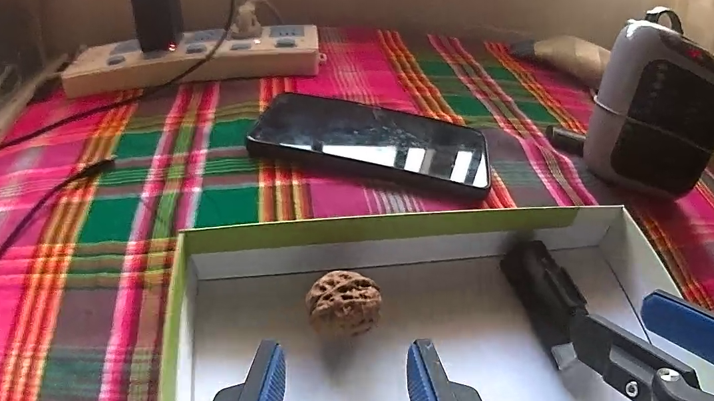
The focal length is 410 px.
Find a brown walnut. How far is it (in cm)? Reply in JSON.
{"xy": [345, 304], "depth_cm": 15.7}
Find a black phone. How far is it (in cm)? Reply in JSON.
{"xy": [371, 145], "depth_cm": 25.9}
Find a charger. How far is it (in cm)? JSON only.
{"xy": [158, 16], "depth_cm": 30.1}
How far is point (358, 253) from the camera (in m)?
0.194
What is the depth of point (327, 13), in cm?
44.1
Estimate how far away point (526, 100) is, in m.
0.357
